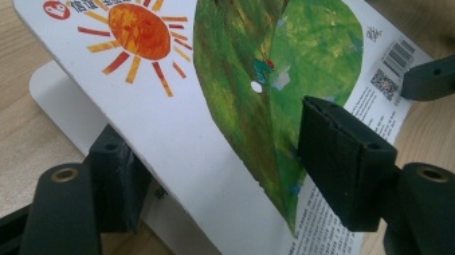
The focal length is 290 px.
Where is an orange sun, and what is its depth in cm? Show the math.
Pixel: (141, 32)
Edges: (90, 17), (190, 50)
Span in pixels = √((190 − 90)² + (50 − 17)²) = 105 px
Actual span ≈ 3.3 cm
Depth = focal length × actual span / span in pixels = 290 × 3.3 / 105 = 9.1 cm
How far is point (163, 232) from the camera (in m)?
0.098
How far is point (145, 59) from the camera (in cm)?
8.8
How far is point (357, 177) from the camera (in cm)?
6.9
